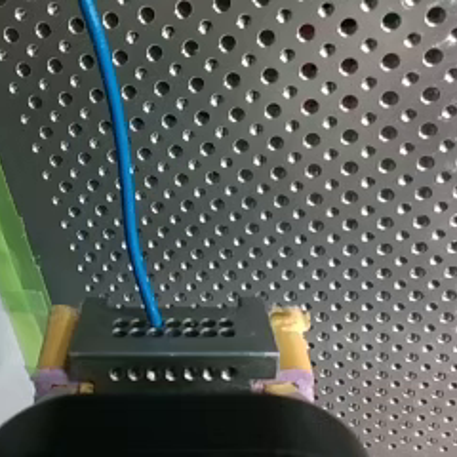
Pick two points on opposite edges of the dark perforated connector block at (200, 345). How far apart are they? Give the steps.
Real size ~ 3.9 cm
Opposite edges: (71, 344), (275, 346)
Apparent size = sqrt((275 - 71)**2 + (346 - 344)**2) = 204 px
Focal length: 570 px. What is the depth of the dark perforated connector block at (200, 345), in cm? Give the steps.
Distance = focal length * real size / apparent size = 570 * 3.9 / 204 = 10.9 cm
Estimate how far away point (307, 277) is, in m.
0.39
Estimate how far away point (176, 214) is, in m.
0.38
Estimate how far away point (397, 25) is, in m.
0.28
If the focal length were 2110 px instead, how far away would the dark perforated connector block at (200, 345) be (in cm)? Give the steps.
Distance = focal length * real size / apparent size = 2110 * 3.9 / 204 = 40.3 cm
